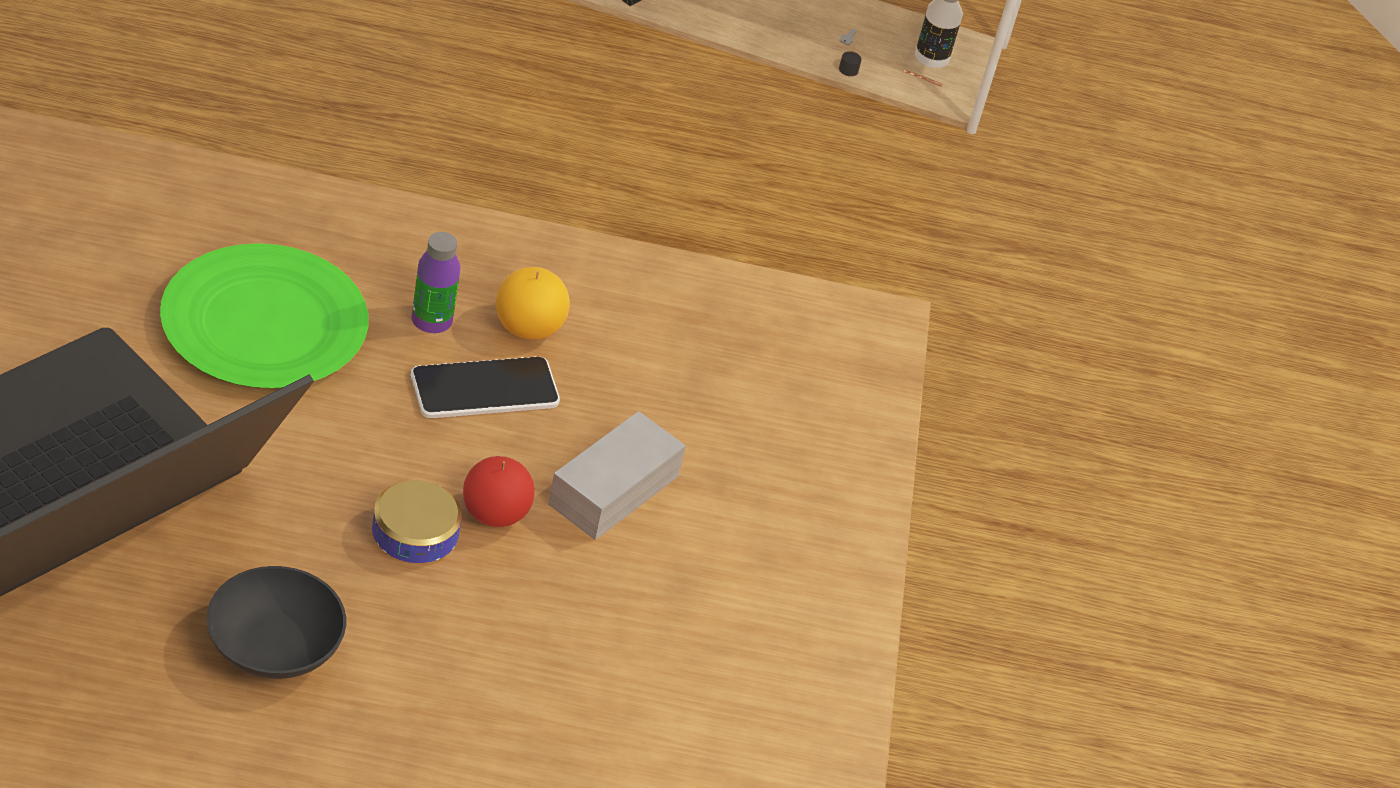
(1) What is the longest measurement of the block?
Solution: ~0.5 ft.
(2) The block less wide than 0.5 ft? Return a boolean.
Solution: True
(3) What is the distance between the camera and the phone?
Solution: ~9.3 ft.
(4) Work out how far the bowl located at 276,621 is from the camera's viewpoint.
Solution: ~8.5 ft.
